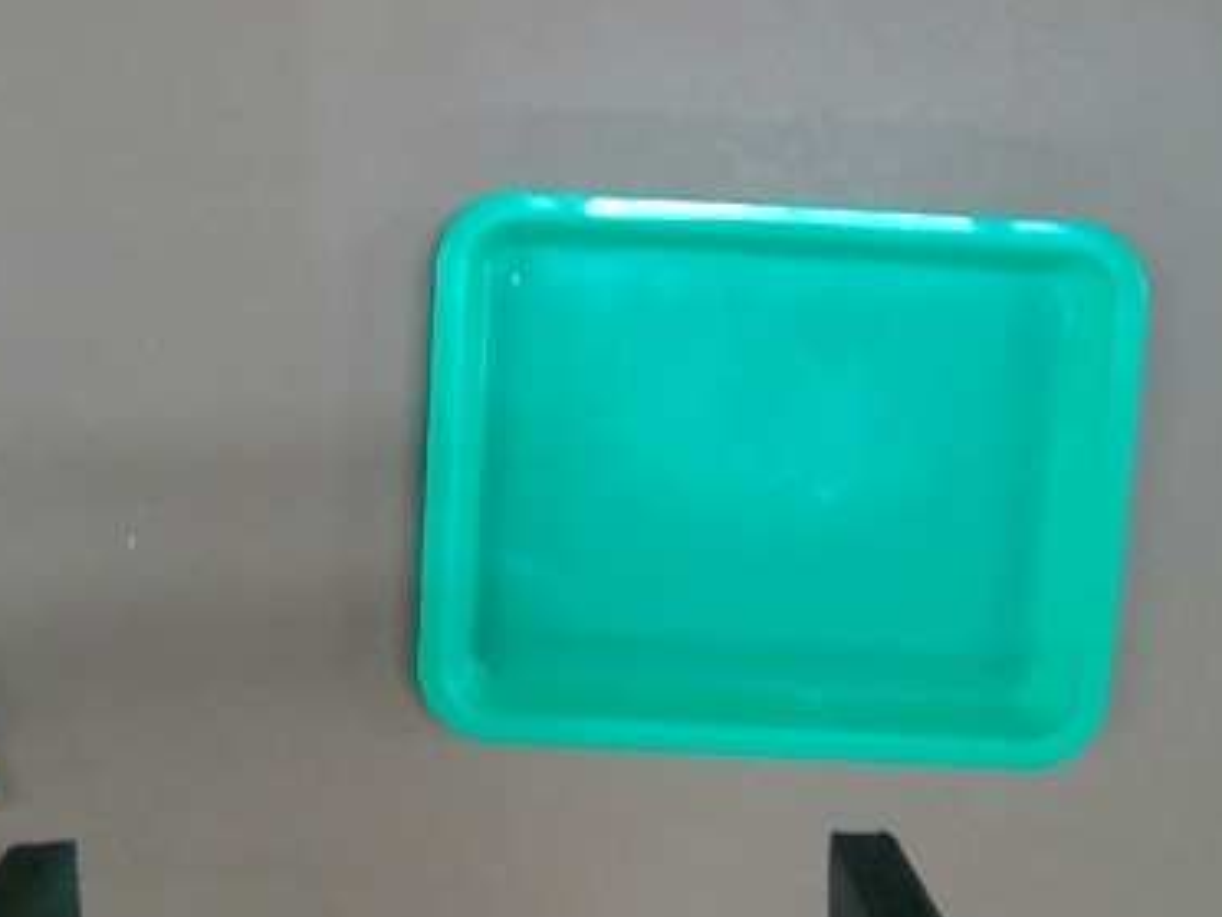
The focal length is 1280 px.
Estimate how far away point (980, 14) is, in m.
0.600
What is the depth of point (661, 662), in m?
0.635
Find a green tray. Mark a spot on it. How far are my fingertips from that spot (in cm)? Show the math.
Where the fingertips would meet: at (456, 859), depth ~ 16.4 cm
Green tray: at (783, 471), depth ~ 62.4 cm
Ahead = object depth - fingertip depth = 62.4 - 16.4 = 46.0 cm
Right of the fingertips ~ 13.0 cm
Down from the fingertips ~ -2.3 cm
Distance = sqrt(ahead**2 + right**2 + down**2) = sqrt(46.0**2 + 13.0**2 + (-2.3)**2) = 47.9 cm
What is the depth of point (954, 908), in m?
0.647
